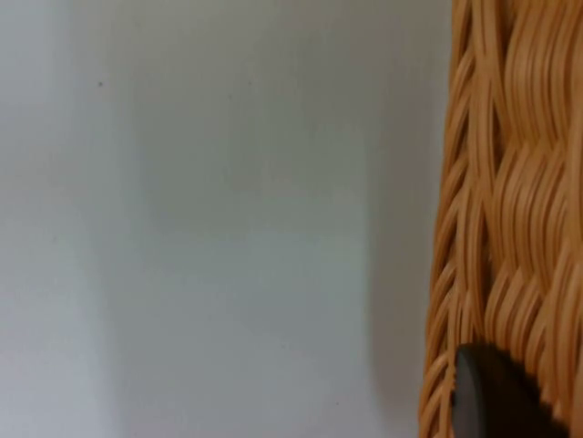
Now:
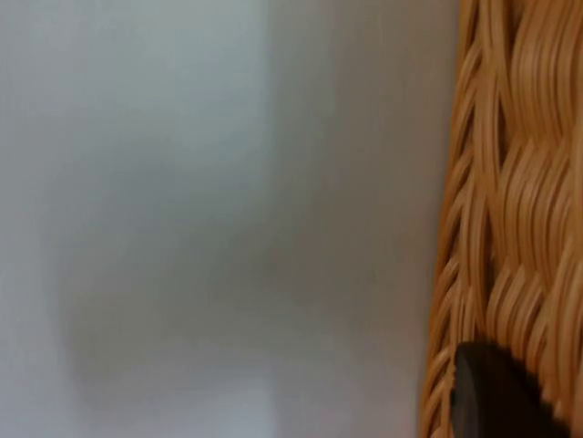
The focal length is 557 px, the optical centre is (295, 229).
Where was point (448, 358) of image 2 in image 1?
on the gripper
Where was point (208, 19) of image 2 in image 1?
out of view
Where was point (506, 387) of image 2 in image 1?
on the gripper
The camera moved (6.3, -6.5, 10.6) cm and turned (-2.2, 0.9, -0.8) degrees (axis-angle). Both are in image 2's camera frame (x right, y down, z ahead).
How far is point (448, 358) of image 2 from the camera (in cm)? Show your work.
In image 1: it moves with the camera, so can't triangulate
Estimated depth ~ 13.3 cm
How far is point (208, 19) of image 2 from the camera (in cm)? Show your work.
In image 1: out of view, so can't triangulate
Estimated depth ~ 10.7 cm
